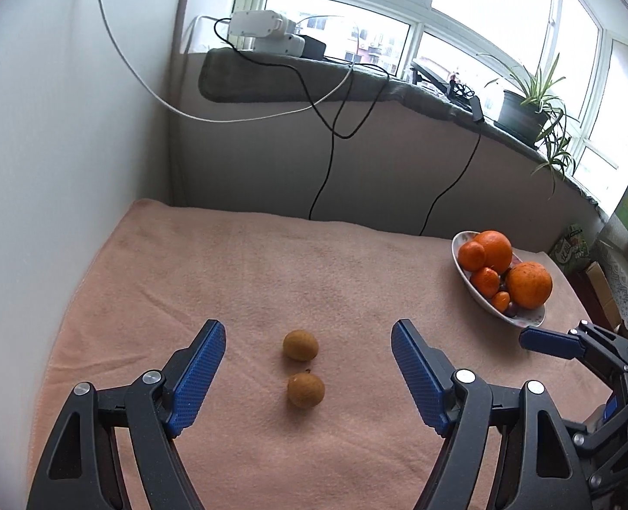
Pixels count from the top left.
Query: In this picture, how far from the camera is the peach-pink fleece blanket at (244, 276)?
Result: The depth is 24.6 cm.
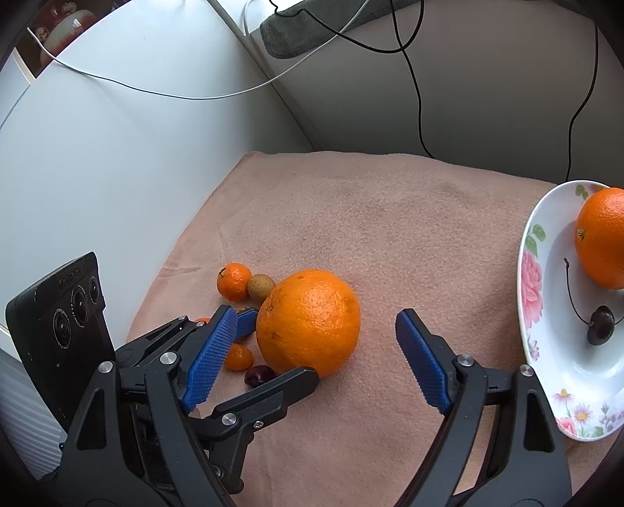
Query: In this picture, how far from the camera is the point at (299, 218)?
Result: The depth is 24.3 cm.
